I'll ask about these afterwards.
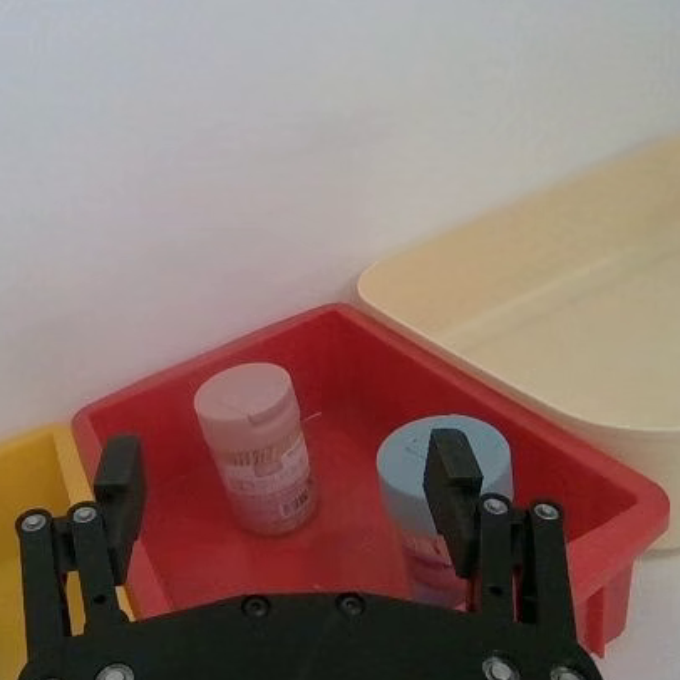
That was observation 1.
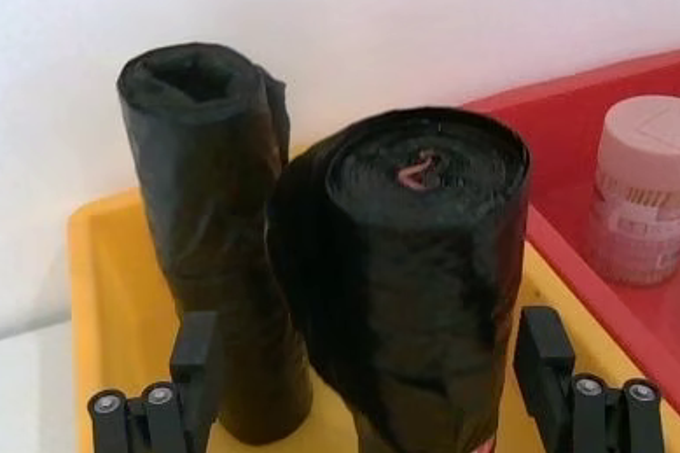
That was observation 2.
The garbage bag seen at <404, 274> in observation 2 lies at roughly 14cm from the camera.
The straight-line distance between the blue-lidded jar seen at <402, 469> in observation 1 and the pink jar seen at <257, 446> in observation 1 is 9cm.
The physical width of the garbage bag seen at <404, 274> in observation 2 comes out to 6cm.
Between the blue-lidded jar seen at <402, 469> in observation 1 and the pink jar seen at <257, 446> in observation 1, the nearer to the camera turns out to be the blue-lidded jar.
